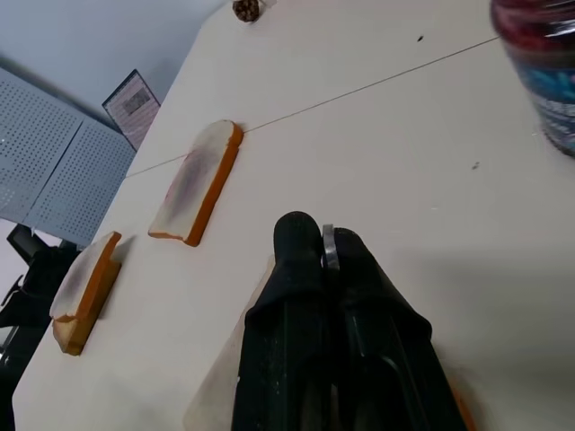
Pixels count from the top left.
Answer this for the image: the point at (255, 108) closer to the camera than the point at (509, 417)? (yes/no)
No

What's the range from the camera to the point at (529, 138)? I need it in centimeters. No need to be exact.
14

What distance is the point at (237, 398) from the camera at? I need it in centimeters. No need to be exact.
6

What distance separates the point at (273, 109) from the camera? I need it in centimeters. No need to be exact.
32

